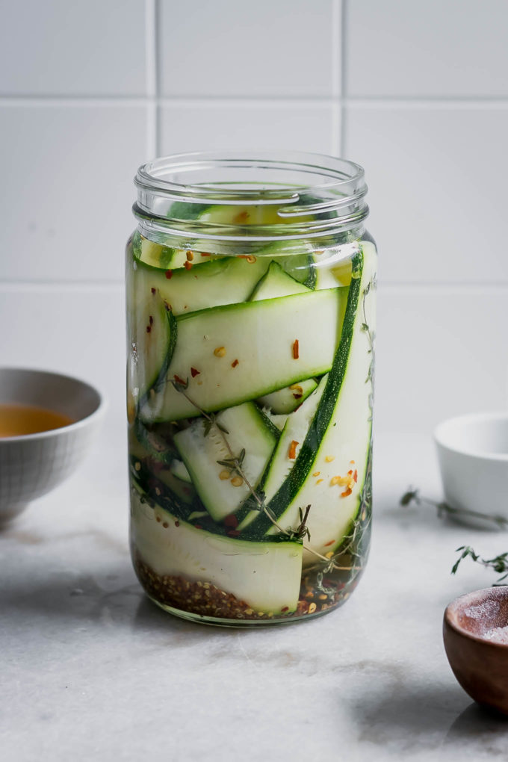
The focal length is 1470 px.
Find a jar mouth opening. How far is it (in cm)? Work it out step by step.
Pixel: (249, 187)
Opposite edges: (138, 194), (364, 194)
Size in the image = 364 − 138 = 226 px
Actual size ≈ 8.5 cm
Distance from the camera = focal length × actual size ÷ size in the image = 1470 × 8.5 ÷ 226 = 55.3 cm
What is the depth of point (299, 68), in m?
0.714
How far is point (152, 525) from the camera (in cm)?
55.6
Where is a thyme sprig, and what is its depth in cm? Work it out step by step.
Pixel: (240, 470)
Opposite edges: (172, 377), (322, 557)
Size in the image = √((322 − 172)² + (557 − 377)²) = 234 px
Actual size ≈ 8.4 cm
Distance from the camera = focal length × actual size ÷ size in the image = 1470 × 8.4 ÷ 234 = 52.8 cm
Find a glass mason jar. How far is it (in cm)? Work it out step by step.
Pixel: (252, 385)
Opposite edges: (248, 624), (252, 156)
Size in the image = √((252 − 248)² + (624 − 156)²) = 468 px
Actual size ≈ 17.1 cm
Distance from the camera = focal length × actual size ÷ size in the image = 1470 × 17.1 ÷ 468 = 53.7 cm
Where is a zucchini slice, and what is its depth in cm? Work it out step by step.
Pixel: (335, 431)
Opposite edges: (305, 559), (374, 249)
Size in the image = √((374 − 305)² + (559 − 249)²) = 318 px
Actual size ≈ 11.8 cm
Distance from the camera = focal length × actual size ÷ size in the image = 1470 × 11.8 ÷ 318 = 54.5 cm
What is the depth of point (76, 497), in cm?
68.9
